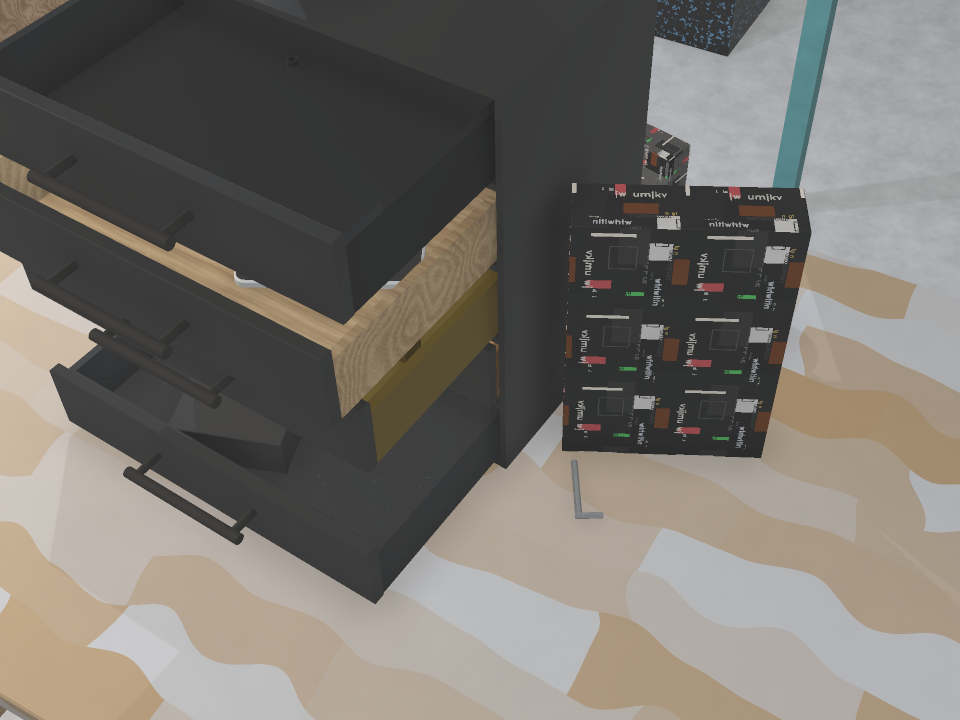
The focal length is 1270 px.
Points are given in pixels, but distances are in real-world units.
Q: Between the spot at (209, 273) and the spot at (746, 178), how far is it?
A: Close to 2129 mm.
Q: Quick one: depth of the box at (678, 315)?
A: That's 1073 mm.
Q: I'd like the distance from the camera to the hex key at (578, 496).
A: Maybe 1173 mm.
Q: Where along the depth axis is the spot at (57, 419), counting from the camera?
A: About 1259 mm.
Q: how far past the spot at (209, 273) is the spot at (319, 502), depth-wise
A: My estimate is 155 mm.
